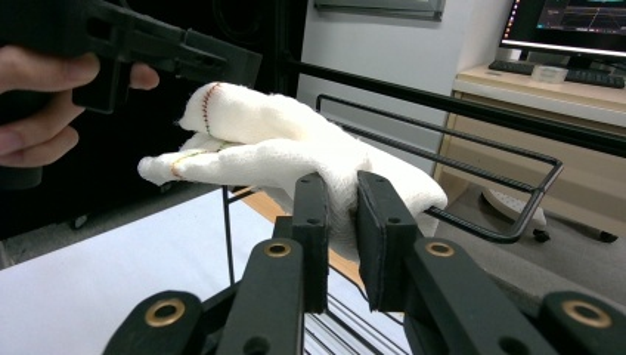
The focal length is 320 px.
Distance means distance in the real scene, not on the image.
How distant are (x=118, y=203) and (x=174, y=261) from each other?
128.4cm

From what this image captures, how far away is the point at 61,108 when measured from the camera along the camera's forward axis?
0.535 ft

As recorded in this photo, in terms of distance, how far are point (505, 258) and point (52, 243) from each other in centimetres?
195.5

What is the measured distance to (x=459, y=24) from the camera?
45.33 inches

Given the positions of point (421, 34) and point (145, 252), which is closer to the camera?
point (145, 252)

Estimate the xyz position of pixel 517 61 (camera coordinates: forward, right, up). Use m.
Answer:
(1.529, 0.985, 0.556)

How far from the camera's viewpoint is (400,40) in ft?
4.329

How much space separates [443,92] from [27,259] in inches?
70.06

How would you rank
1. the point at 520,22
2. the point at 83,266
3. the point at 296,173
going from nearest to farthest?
the point at 296,173, the point at 83,266, the point at 520,22

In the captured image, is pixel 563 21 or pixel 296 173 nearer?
pixel 296 173

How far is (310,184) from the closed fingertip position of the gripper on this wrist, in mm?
19

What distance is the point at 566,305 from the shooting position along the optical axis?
0.053 m

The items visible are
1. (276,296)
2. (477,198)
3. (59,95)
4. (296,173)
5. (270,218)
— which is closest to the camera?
(276,296)

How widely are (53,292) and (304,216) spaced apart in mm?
479

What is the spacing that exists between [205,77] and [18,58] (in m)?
0.075

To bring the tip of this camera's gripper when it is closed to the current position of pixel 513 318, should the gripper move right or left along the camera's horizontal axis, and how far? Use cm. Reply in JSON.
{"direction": "right", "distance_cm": 2.3}

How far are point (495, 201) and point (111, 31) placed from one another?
6.073ft

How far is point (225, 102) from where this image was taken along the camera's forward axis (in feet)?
0.542

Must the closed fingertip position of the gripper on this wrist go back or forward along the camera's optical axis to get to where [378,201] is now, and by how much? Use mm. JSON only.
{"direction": "back", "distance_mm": 28}

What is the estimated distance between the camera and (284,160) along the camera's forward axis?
0.404 ft

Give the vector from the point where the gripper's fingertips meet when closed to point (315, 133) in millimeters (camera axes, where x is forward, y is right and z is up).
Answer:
(19, -8, 24)

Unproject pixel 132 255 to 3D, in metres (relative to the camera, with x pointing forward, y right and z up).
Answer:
(0.467, -0.264, -0.114)

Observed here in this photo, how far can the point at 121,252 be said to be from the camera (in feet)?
1.540

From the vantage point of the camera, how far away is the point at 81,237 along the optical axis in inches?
55.03

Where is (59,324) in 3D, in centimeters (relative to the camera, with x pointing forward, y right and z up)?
(36.4, -28.9, -16.8)

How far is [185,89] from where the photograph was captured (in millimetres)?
1503

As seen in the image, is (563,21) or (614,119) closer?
(614,119)
